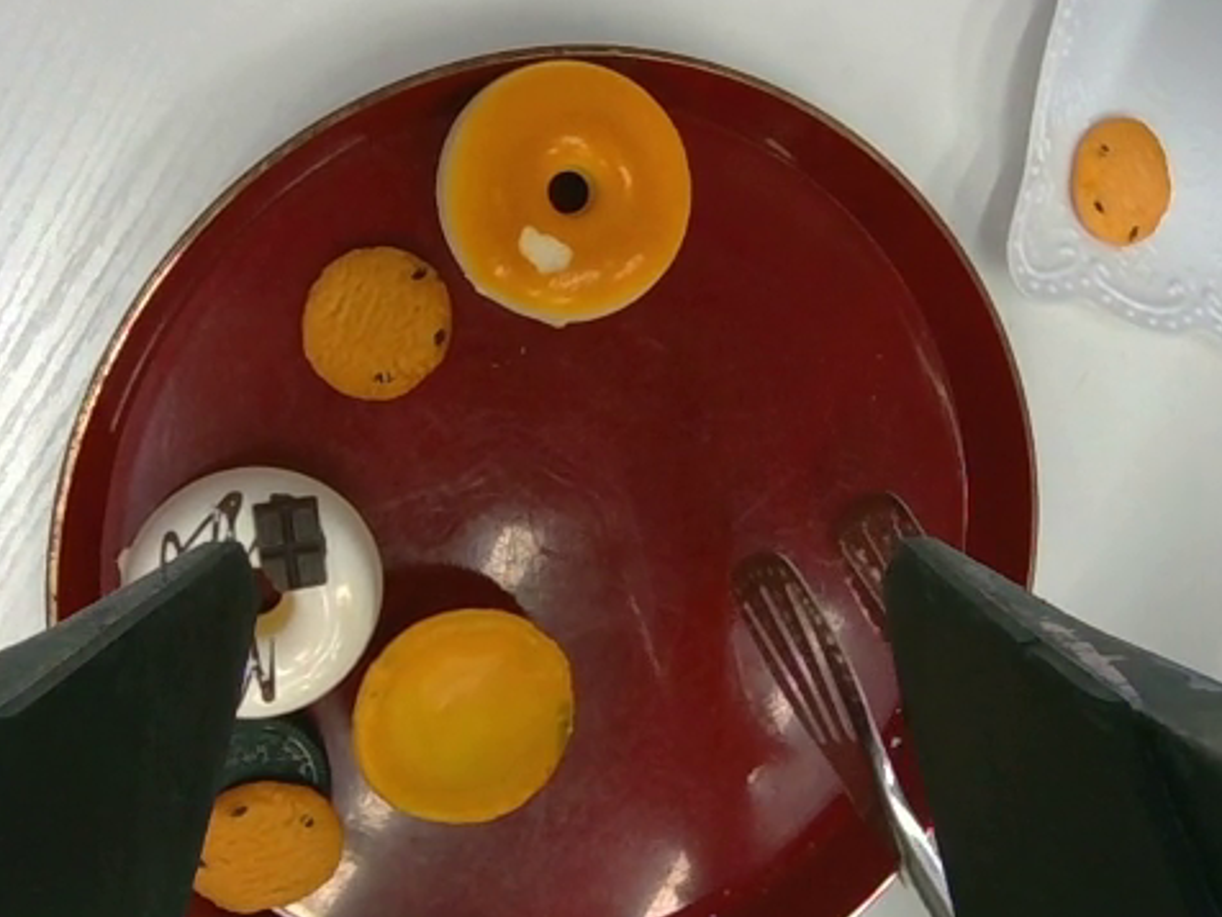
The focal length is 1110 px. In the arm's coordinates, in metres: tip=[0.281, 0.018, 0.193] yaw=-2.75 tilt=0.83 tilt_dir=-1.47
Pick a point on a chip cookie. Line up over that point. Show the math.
Chip cookie: pixel (378, 299)
Spot straight below the gripper: (389, 425)
Error right in the image ≈ -0.003 m
Error up in the image ≈ 0.037 m
Image right, in the arm's axes = (cos(yaw), sin(yaw)) = (cos(-2.75), sin(-2.75)) = (-0.924, -0.382)
Image up, in the arm's axes = (-sin(yaw), cos(yaw)) = (0.382, -0.924)
Move = error right * image right + error up * image up = -0.003 * (-0.924, -0.382) + 0.037 * (0.382, -0.924) = (0.017, -0.033) m
Target = tip + move = (0.281, 0.018) + (0.017, -0.033) = (0.298, -0.015) m
Length of the move = sqrt(0.017^2 + (-0.033)^2) = 0.037 m
Lined up before the move (within 0.02 m)? 0.037 >= 0.02, so no
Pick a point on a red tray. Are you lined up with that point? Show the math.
Red tray: pixel (614, 453)
Spot straight below the gripper: (389, 425)
Error right in the image ≈ 0.069 m
Error up in the image ≈ -0.011 m
Image right, in the arm's axes = (cos(yaw), sin(yaw)) = (cos(-2.75), sin(-2.75)) = (-0.924, -0.382)
Image up, in the arm's axes = (-sin(yaw), cos(yaw)) = (0.382, -0.924)
Move = error right * image right + error up * image up = 0.069 * (-0.924, -0.382) + (-0.011) * (0.382, -0.924) = (-0.068, -0.016) m
Target = tip + move = (0.281, 0.018) + (-0.068, -0.016) = (0.213, 0.002) m
Length of the move = sqrt((-0.068)^2 + (-0.016)^2) = 0.070 m
Lined up (within 0.02 m)? 0.070 >= 0.02, so no
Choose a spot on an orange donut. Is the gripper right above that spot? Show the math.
Orange donut: pixel (560, 173)
Spot straight below the gripper: (389, 425)
Error right in the image ≈ 0.044 m
Error up in the image ≈ 0.070 m
Image right, in the arm's axes = (cos(yaw), sin(yaw)) = (cos(-2.75), sin(-2.75)) = (-0.924, -0.382)
Image up, in the arm's axes = (-sin(yaw), cos(yaw)) = (0.382, -0.924)
Move = error right * image right + error up * image up = 0.044 * (-0.924, -0.382) + 0.070 * (0.382, -0.924) = (-0.014, -0.081) m
Target = tip + move = (0.281, 0.018) + (-0.014, -0.081) = (0.267, -0.063) m
Length of the move = sqrt((-0.014)^2 + (-0.081)^2) = 0.082 m
Lined up (within 0.02 m)? 0.082 >= 0.02, so no
